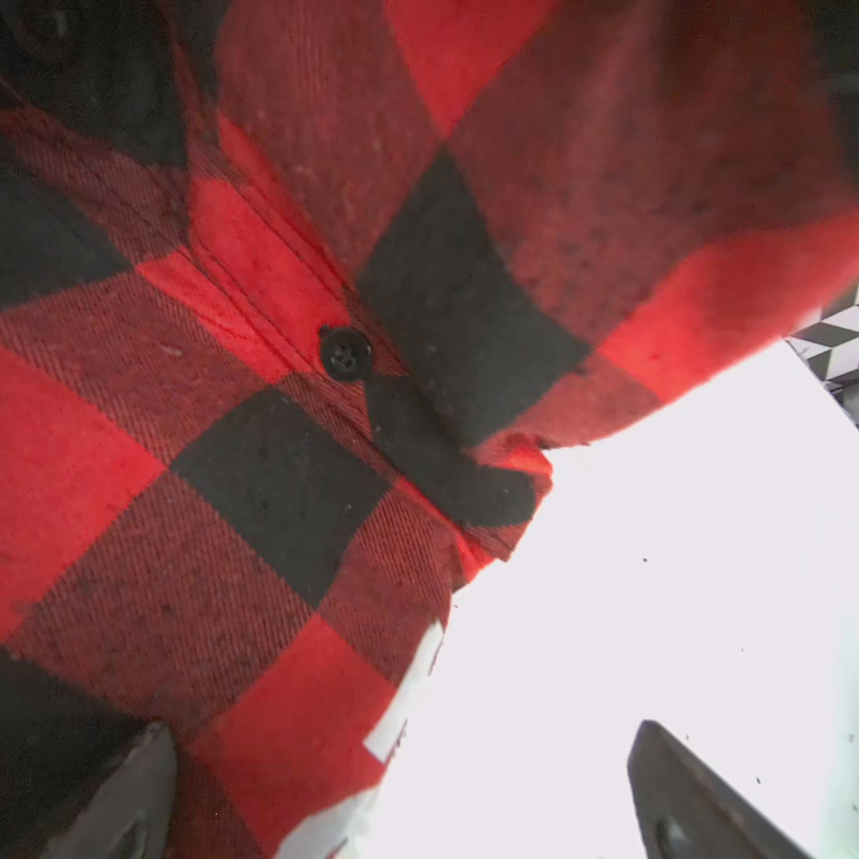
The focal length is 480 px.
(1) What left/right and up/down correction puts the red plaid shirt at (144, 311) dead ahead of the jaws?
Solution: 0.046 m left; 0.066 m up.
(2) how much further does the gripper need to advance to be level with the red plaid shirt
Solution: Roughly 0.041 m.
